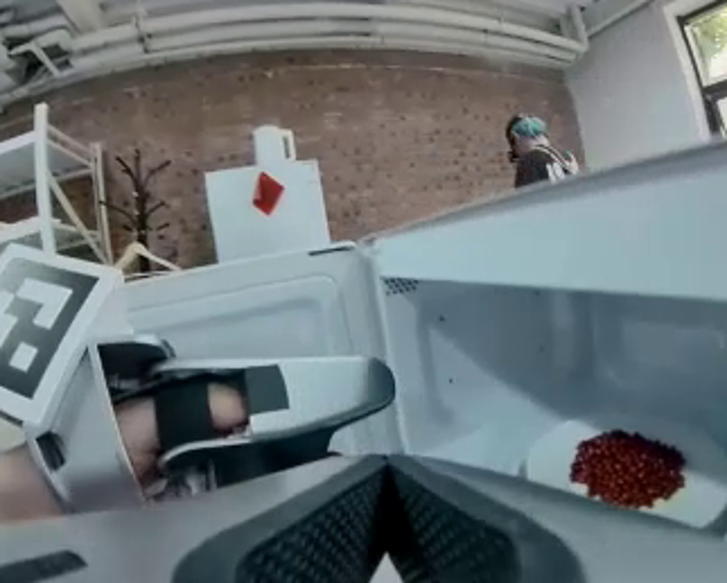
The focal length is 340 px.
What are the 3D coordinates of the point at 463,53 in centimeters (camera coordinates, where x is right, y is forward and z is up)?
(75.8, 221.2, 183.1)

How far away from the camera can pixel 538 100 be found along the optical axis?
241.2cm

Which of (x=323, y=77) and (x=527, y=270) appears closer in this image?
(x=527, y=270)

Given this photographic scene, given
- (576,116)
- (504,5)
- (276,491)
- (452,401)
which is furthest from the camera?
(576,116)

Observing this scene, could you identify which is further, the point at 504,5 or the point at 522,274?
the point at 504,5

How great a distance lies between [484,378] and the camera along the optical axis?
30.8 cm

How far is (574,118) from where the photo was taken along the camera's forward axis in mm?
2507

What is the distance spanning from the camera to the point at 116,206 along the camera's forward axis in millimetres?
1807

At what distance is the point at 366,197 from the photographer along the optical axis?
7.156 feet

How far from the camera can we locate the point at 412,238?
197mm

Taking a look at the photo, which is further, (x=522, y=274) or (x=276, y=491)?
(x=522, y=274)

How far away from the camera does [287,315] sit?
0.864 ft

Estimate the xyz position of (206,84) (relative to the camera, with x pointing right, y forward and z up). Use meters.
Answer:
(-1.022, 1.882, 1.324)

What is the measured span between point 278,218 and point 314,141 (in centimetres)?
87.2

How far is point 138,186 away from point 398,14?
69.61 inches

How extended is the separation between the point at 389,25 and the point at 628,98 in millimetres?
1920

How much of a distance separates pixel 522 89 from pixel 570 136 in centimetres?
59.3

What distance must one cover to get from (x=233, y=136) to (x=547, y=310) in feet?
7.100

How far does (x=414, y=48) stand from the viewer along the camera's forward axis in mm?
2118

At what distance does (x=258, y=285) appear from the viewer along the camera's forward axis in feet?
0.836

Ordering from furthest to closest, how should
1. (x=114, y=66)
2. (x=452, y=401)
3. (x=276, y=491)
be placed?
(x=114, y=66) → (x=452, y=401) → (x=276, y=491)

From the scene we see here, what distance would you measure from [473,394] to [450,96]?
2.537 meters

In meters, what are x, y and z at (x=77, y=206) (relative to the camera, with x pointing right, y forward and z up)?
(-1.759, 1.710, 0.510)
